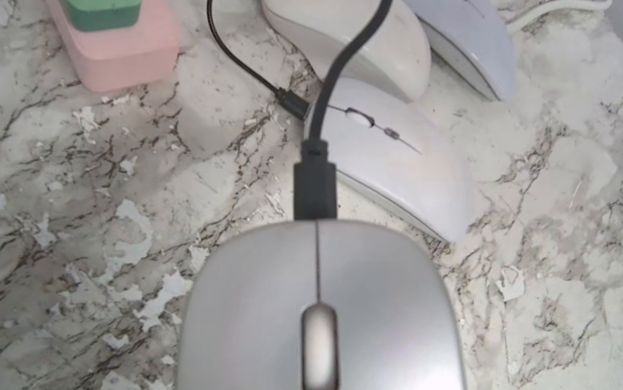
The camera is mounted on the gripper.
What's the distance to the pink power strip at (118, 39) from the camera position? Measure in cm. 18.4 cm
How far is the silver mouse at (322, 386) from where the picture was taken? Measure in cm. 7.1 cm
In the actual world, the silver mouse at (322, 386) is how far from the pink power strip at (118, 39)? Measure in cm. 16.5 cm
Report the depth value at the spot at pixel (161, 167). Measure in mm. 202 mm
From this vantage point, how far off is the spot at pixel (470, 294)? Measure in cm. 25.5 cm
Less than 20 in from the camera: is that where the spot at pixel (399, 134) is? yes
